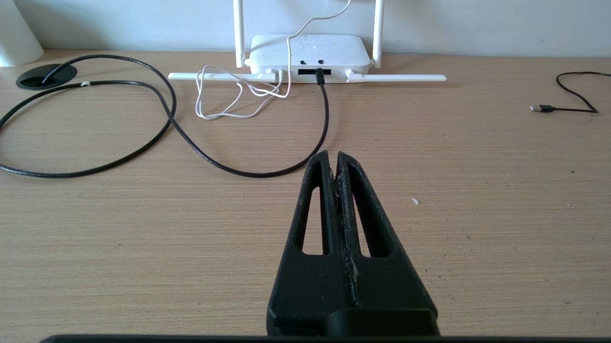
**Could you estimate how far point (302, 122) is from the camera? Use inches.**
18.0

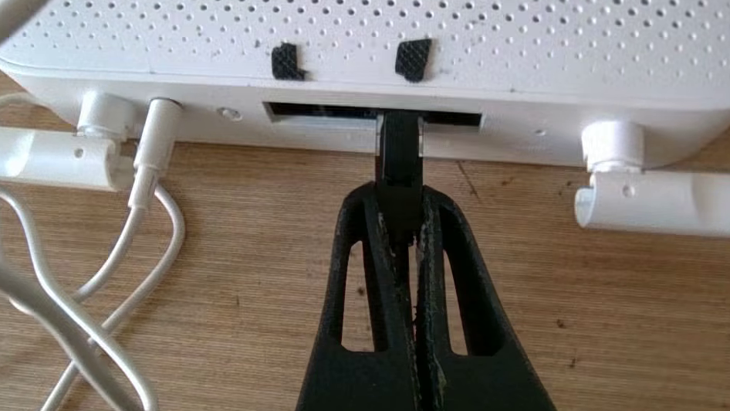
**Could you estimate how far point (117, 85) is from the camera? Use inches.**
5.0

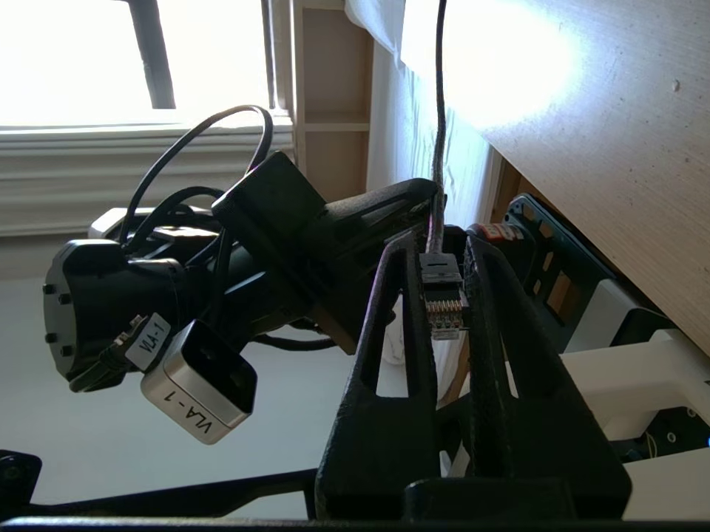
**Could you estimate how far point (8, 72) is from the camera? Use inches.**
105.5

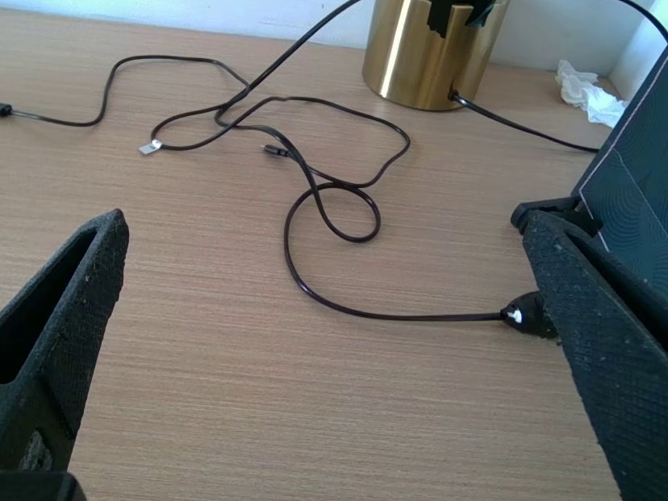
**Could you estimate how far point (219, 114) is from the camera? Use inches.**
17.9

